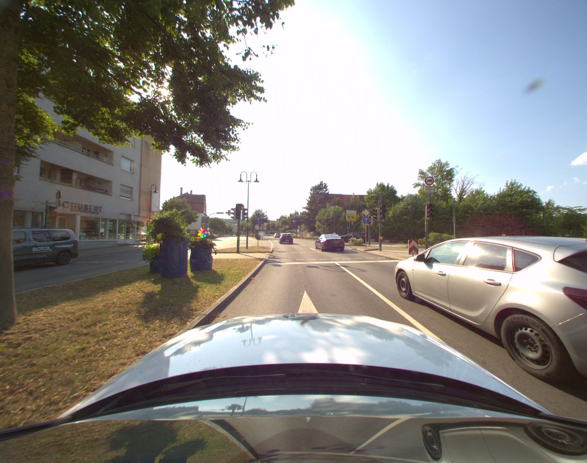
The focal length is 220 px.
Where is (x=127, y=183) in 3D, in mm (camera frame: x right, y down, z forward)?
(-17027, -4588, 22013)

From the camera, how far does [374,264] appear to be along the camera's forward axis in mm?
9888

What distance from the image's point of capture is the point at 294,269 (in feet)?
29.5

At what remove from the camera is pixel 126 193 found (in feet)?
71.7

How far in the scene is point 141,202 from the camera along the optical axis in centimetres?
2371

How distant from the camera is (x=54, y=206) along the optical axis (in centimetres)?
1522

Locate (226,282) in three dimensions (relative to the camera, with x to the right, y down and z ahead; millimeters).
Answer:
(-2017, 1464, 6232)

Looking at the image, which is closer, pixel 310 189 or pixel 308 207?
pixel 308 207

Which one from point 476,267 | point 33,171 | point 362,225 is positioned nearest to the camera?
point 476,267

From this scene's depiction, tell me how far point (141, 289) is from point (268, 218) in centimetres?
5480

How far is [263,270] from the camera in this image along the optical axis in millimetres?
8702

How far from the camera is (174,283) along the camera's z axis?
6.00 metres

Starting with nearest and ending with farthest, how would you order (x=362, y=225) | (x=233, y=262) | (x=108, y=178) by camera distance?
(x=233, y=262) → (x=108, y=178) → (x=362, y=225)

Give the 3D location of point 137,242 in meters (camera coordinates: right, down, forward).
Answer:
(-17.70, 1.36, 24.33)

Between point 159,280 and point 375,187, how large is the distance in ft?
177

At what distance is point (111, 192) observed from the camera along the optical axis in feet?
65.9

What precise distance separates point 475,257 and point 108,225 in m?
26.2

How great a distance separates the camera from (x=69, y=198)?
16.4 metres

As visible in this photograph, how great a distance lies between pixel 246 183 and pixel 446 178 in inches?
1953

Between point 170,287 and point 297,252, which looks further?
point 297,252

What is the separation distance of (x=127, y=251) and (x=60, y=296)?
1705 centimetres

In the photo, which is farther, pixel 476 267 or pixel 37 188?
pixel 37 188

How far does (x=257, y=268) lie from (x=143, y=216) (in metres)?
22.5
